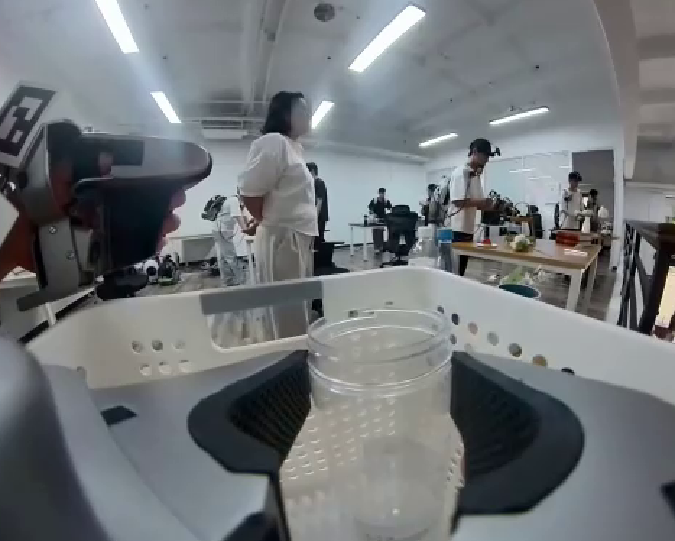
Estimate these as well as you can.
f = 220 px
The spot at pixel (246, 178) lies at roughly 86.3cm from the camera.
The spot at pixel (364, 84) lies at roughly 344.5cm from the camera.
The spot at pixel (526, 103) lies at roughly 286.5cm from the camera.
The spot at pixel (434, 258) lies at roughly 40.6cm from the camera.
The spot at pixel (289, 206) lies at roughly 95.5cm from the camera.
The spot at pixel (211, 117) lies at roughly 358.4cm from the camera.
